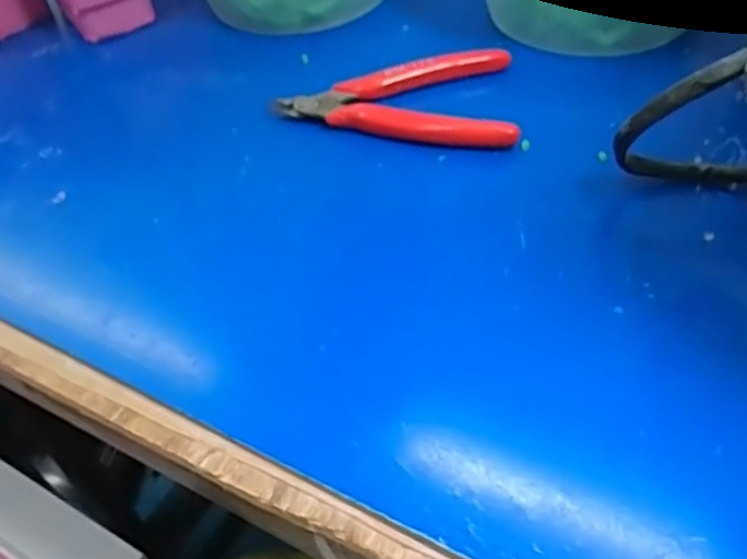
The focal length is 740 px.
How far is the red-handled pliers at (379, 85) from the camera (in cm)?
37.9
